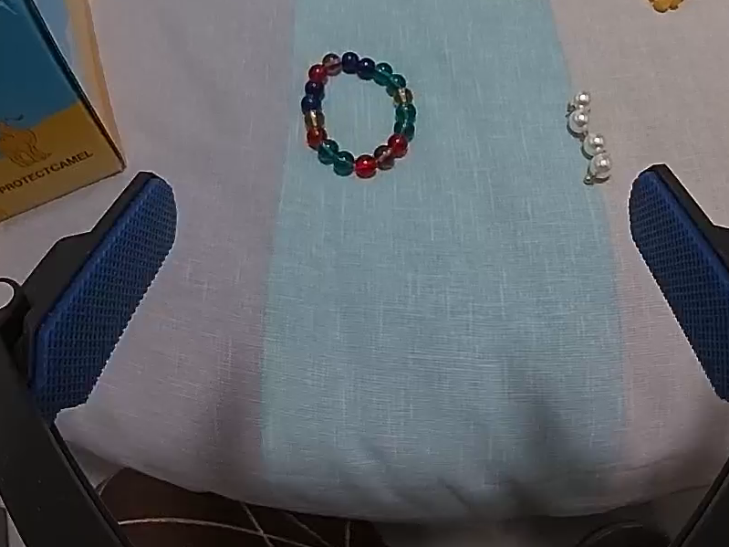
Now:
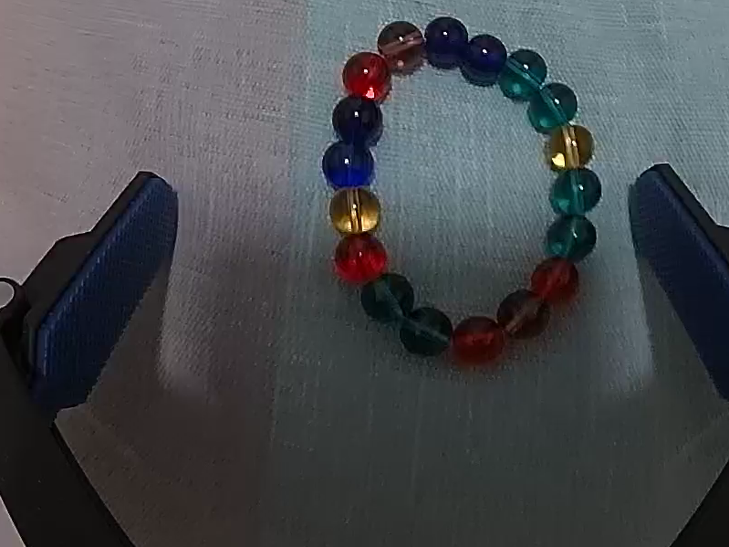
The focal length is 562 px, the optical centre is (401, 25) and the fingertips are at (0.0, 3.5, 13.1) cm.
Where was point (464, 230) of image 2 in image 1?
[358, 128]
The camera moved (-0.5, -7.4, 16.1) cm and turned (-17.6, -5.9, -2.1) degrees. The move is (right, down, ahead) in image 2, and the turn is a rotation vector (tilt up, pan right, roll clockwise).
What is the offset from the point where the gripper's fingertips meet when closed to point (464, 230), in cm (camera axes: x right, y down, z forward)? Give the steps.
Match in image 1: (358, 128)
Lens distortion: small
Corrected for the turn = (358, 128) rotated by (17.6, 5.9, 2.1) degrees = (416, -47)
Parallax in y = -47 - 230 = -277 px
Pixels from centre = -47 - 25 = -72 px
Depth = (focal length · move down - pixels from centre · move ahead) / parallax = (562 · (-7.4) - (-72) · 16.1) / (-277) = (-4158.8 - (-1159.2)) / (-277) = -2999.6 / (-277) = 10.8 cm
Right of the camera ≈ 1.3 cm
Down from the camera ≈ 4.1 cm
From the fingertips = (right, down, depth) - fingertips = (1.3, 4.1, 10.8) - (0.0, 3.5, 13.1) = (1.3, 0.6, -2.3) cm
Is that point where the fingertips would close? yes
